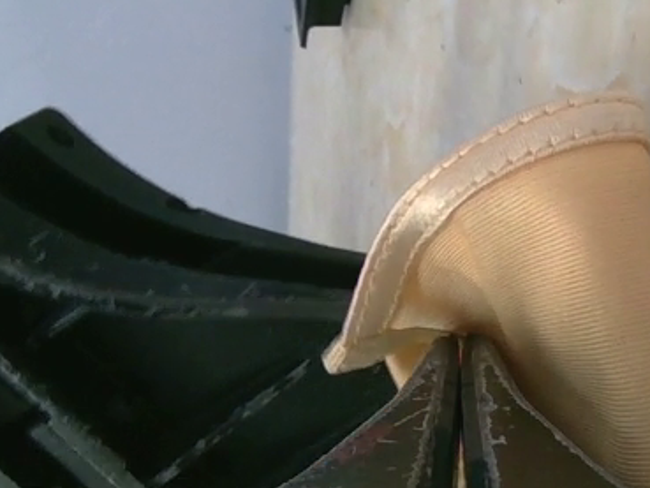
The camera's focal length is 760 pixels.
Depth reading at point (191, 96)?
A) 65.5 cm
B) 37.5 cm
A) 65.5 cm
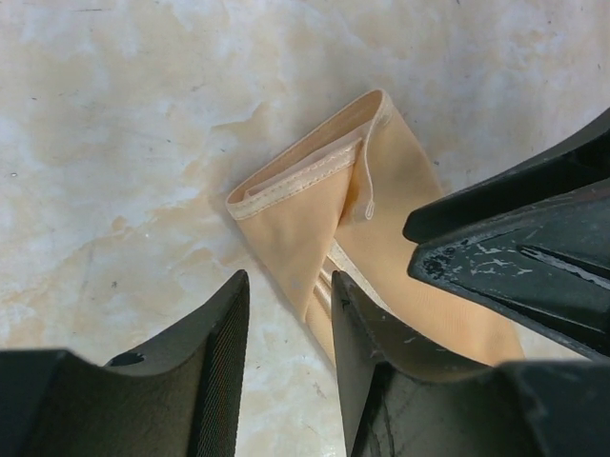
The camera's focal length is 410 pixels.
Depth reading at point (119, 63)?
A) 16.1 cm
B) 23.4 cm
A) 16.1 cm
